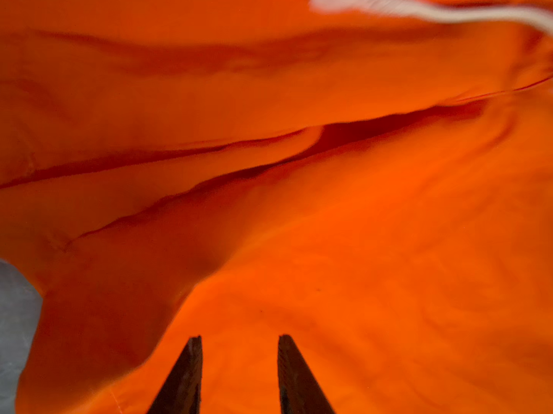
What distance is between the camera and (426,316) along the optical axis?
190mm

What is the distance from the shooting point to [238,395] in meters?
0.15

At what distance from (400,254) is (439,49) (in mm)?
104

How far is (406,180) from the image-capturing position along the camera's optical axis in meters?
0.15

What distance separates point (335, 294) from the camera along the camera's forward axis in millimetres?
161

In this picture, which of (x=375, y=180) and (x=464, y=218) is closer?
(x=375, y=180)

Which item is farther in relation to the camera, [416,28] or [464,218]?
[464,218]

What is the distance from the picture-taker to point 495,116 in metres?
0.16

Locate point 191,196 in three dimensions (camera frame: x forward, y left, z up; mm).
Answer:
(116, 40, 5)

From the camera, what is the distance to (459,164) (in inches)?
6.56

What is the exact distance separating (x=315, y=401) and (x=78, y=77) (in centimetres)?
13.4

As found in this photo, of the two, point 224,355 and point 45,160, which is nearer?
point 45,160

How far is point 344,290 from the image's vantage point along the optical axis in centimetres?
16.3

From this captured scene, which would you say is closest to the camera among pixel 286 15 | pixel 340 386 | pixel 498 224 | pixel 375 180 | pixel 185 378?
pixel 185 378

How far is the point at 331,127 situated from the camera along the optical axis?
133 millimetres

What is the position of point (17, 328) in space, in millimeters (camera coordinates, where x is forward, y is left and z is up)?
(104, 121, -53)

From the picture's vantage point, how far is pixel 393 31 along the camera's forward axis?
0.418ft

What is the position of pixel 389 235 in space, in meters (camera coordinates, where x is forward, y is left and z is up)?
(0.166, -0.066, -0.016)

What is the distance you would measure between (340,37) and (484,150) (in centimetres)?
11.0

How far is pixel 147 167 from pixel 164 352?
0.302 ft

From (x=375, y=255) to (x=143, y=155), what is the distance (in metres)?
0.14

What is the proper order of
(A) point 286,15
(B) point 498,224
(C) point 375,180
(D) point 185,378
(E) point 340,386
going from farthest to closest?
(B) point 498,224 > (E) point 340,386 > (C) point 375,180 > (A) point 286,15 > (D) point 185,378

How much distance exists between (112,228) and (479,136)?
19.5 cm
